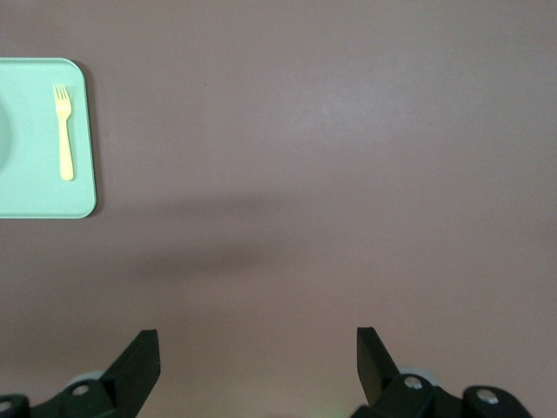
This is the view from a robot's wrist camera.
Can you tell how far point (223, 256) is from the camera?
(A) 285 millimeters (B) 605 millimeters
(B)
Can you tell how far point (280, 57) is from the camera?
(A) 540 millimeters (B) 315 millimeters
(A)
Can you tell how far point (299, 124) is from the camera?
(A) 559 millimeters (B) 304 millimeters
(A)
Can you tell how far point (159, 334) is from the camera?
(A) 413 millimeters (B) 636 millimeters
(B)
Can you tell how far point (417, 120) is from the camera?
(A) 553 millimeters (B) 274 millimeters (C) 136 millimeters
(A)
Can you tell how far point (461, 55) is from the camera?
(A) 122 millimeters (B) 533 millimeters (C) 255 millimeters (D) 58 millimeters
(B)
Say how far point (280, 57) is from point (299, 124).
(A) 241 millimeters (B) 110 millimeters
(B)
Based on this photo, what's the distance between point (159, 334) and point (487, 356)?
(A) 621 millimeters (B) 1073 millimeters
(A)
